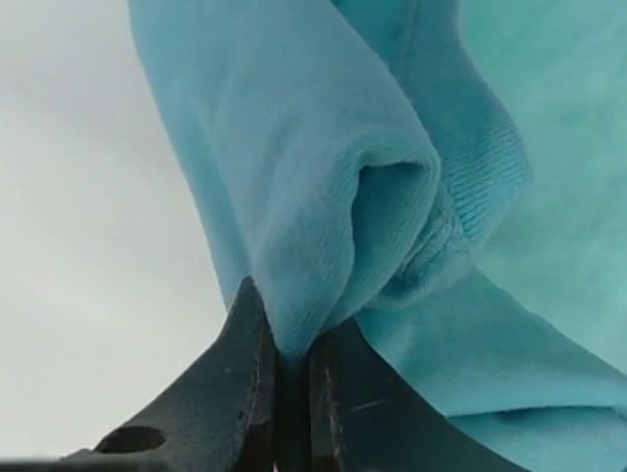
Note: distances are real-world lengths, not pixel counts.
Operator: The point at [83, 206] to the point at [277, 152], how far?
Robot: roughly 11.0 inches
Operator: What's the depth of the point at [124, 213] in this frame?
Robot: roughly 15.2 inches
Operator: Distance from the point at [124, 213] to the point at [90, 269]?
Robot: roughly 1.8 inches
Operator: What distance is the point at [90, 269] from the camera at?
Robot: roughly 16.0 inches
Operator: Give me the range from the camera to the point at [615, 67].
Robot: roughly 10.7 inches
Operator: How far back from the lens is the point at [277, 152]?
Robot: roughly 5.5 inches
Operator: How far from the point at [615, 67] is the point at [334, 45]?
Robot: roughly 6.6 inches
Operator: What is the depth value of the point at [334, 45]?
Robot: roughly 5.8 inches
